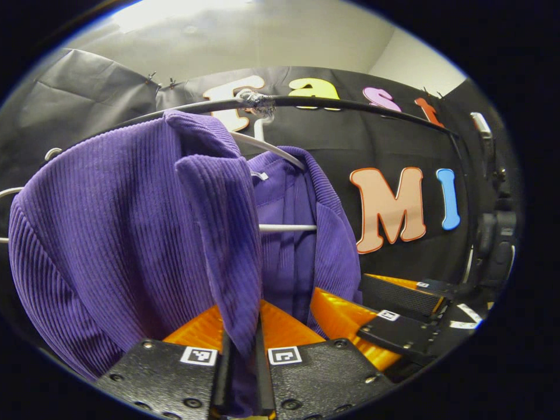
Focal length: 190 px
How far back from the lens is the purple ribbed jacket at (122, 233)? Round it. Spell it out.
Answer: seven centimetres
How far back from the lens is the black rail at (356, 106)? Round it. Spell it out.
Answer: twenty-one centimetres
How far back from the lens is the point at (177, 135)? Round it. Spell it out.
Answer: nine centimetres
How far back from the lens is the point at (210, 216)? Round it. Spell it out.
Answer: seven centimetres
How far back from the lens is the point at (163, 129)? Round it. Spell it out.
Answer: nine centimetres
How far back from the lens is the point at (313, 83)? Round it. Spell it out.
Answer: fifty-nine centimetres
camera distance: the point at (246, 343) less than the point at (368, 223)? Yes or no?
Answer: yes
